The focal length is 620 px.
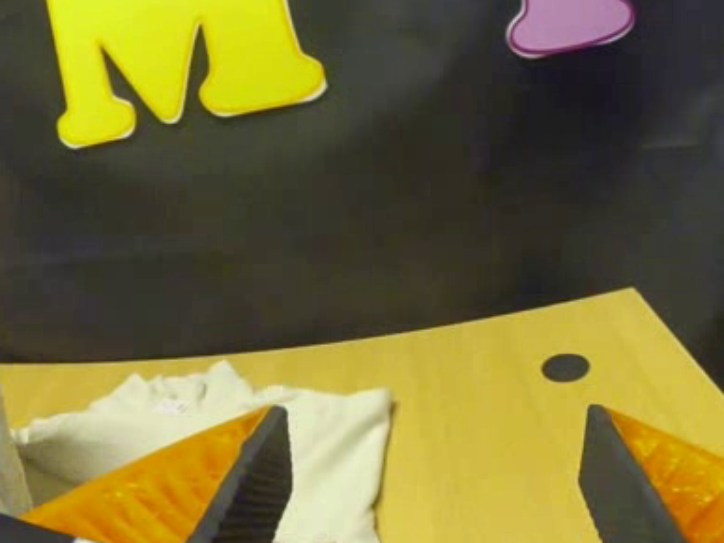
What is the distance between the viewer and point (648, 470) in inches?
4.39

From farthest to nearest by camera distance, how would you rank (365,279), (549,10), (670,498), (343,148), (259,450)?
(365,279)
(343,148)
(549,10)
(259,450)
(670,498)

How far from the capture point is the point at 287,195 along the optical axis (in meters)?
0.709

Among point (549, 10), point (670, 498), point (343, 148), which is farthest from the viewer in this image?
point (343, 148)

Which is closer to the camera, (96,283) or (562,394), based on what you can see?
(562,394)

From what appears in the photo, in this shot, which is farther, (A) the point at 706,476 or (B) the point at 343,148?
(B) the point at 343,148

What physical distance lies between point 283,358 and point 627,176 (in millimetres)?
514

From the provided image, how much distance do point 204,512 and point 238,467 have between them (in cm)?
2.0

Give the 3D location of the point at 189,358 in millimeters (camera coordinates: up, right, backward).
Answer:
(-147, -248, -834)

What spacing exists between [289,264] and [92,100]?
0.342m

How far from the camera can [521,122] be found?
0.645 metres

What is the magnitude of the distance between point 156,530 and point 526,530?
1.437 ft

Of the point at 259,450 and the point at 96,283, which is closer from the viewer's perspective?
the point at 259,450

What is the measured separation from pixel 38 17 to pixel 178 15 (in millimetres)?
206

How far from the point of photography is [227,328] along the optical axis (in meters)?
0.818

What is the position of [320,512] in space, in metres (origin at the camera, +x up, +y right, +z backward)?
(-0.247, -0.042, -0.501)

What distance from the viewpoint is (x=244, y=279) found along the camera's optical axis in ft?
2.540

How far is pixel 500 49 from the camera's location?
60.2 centimetres

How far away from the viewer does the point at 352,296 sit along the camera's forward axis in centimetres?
78.0

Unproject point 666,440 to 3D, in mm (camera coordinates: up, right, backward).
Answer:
(-48, 68, -122)

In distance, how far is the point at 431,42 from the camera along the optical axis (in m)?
0.603

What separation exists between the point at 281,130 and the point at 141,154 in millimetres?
185

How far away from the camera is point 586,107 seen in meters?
0.629
